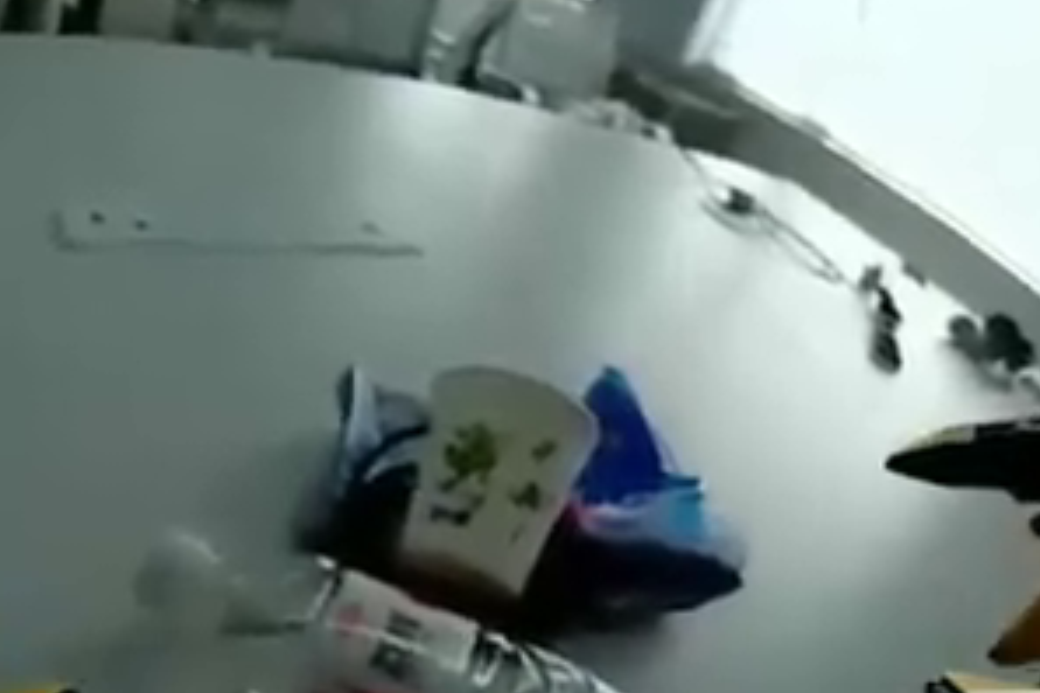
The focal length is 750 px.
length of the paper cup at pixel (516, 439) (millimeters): 86
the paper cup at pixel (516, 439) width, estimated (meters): 0.059
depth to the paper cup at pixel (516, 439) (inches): 11.6
